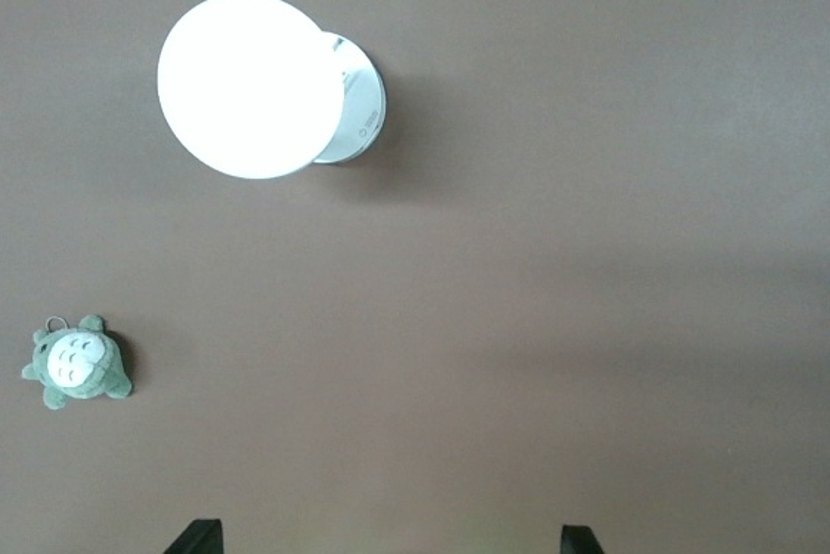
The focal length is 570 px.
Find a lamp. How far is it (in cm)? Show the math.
Position in the image: (268, 95)
Opposite edges: (221, 170), (311, 20)
Span in pixels = √((311 − 221)² + (170 − 20)²) = 175 px
Actual span ≈ 11.3 cm
Depth = focal length × actual span ÷ span in pixels = 570 × 11.3 ÷ 175 = 36.8 cm
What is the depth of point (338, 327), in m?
0.642
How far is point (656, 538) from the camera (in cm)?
70.8
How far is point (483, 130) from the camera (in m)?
0.577
